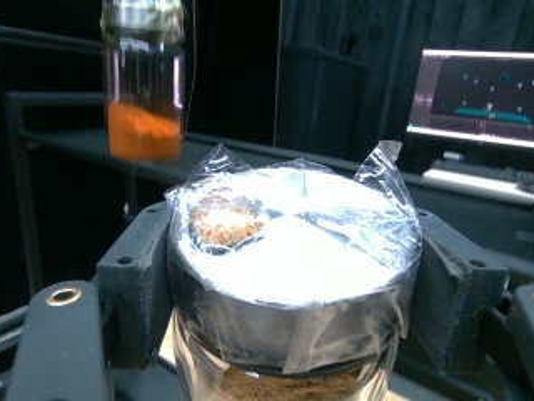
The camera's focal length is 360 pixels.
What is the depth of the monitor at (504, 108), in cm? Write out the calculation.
Actual size ≈ 40.2 cm
Edges: (503, 144), (508, 52)
Apparent size = √((508 − 503)² + (144 − 52)²) = 92 px
Depth = focal length × actual size ÷ apparent size = 360 × 40.2 ÷ 92 = 157.3 cm
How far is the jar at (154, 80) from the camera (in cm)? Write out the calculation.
Actual size ≈ 5.4 cm
Edges: (105, 80), (182, 80)
Apparent size = 182 − 105 = 77 px
Depth = focal length × actual size ÷ apparent size = 360 × 5.4 ÷ 77 = 25.2 cm
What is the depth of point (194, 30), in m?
1.343
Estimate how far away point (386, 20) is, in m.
2.067
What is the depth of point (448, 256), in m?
0.075
